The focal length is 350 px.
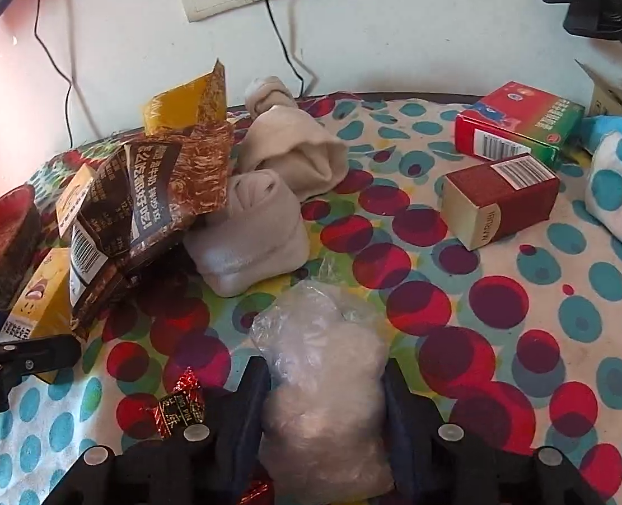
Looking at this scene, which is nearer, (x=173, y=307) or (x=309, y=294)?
(x=309, y=294)

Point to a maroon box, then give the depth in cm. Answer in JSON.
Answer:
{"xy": [501, 195], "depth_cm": 14.2}

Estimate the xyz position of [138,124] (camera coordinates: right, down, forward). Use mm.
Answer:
(-257, -195, 443)

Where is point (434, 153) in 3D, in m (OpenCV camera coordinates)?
(0.085, -0.070, 0.222)

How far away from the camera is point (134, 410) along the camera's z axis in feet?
0.43

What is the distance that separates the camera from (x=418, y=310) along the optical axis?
0.468 ft

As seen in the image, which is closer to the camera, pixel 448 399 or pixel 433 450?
pixel 433 450

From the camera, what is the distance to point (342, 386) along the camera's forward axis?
99 mm

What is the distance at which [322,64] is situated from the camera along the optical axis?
1.071 ft

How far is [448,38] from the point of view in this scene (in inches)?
10.54

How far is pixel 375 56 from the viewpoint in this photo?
0.31 meters

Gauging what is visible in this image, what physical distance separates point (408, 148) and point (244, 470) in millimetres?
223

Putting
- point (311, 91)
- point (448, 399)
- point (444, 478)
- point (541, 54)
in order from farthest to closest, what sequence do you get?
point (311, 91) → point (541, 54) → point (448, 399) → point (444, 478)

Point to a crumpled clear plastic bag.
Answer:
(322, 392)

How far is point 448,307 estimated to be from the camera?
0.14 metres

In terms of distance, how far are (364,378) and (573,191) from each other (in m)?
0.19

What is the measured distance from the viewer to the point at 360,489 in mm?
90

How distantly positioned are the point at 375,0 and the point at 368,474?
1.170 feet

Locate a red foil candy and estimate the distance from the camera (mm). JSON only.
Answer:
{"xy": [179, 406], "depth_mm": 114}

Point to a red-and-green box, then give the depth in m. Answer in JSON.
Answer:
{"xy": [513, 122], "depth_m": 0.187}

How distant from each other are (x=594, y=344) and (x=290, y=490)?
13.7 centimetres
